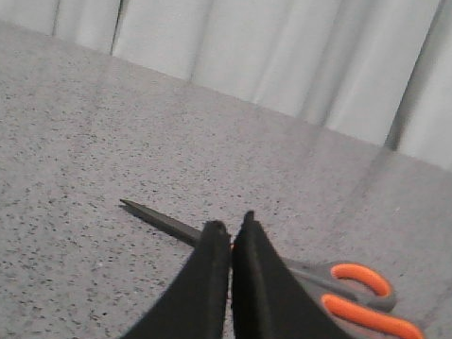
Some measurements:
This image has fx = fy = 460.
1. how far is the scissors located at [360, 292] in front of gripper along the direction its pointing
135 millimetres
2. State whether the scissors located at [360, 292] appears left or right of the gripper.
right
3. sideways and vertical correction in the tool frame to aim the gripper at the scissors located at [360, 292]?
right 80 millimetres and down 127 millimetres
